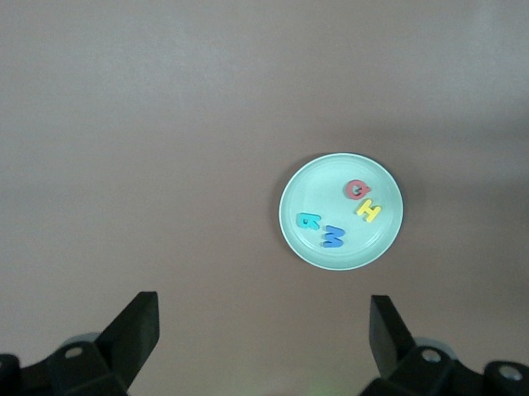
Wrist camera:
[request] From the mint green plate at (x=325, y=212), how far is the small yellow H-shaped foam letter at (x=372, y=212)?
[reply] Approximately 3.1 inches
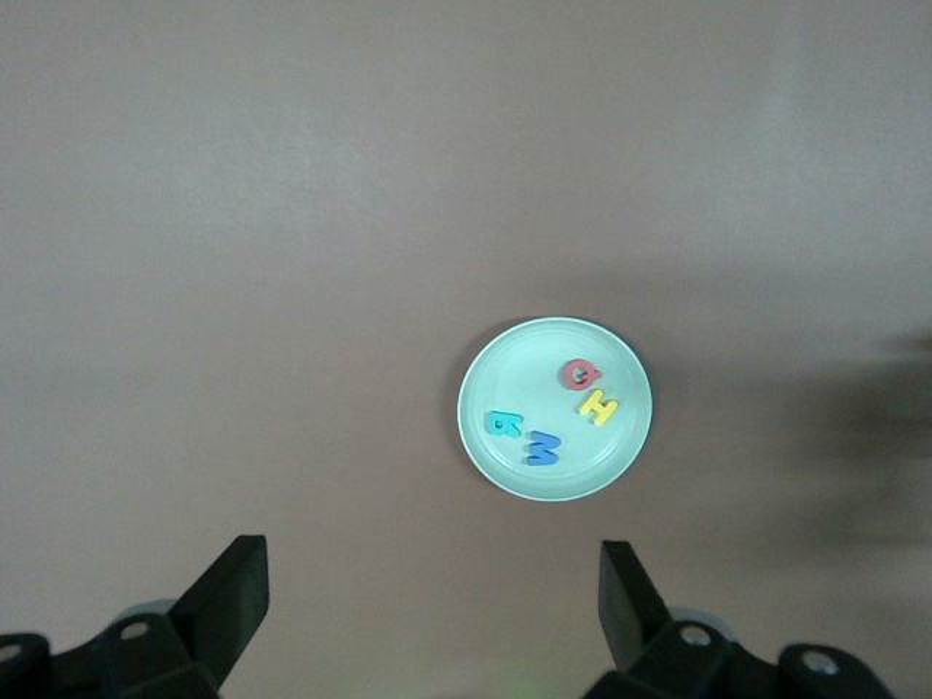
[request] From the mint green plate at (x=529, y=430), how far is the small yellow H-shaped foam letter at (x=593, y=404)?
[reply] Approximately 2.9 inches
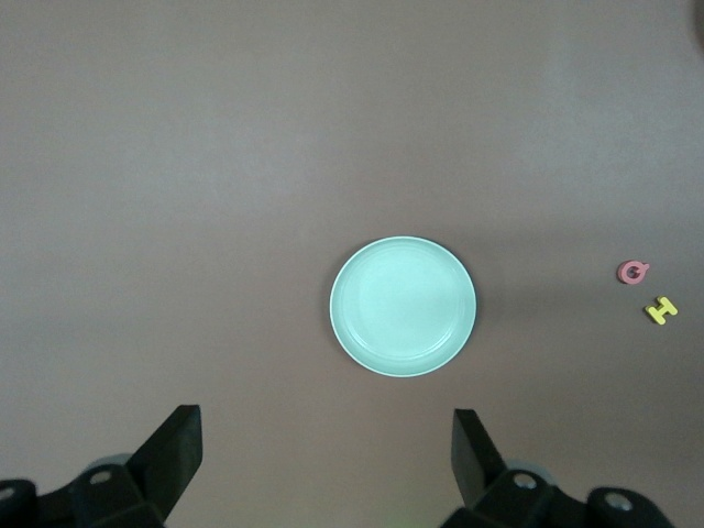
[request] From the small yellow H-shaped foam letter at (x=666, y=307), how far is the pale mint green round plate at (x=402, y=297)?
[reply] Approximately 14.6 inches
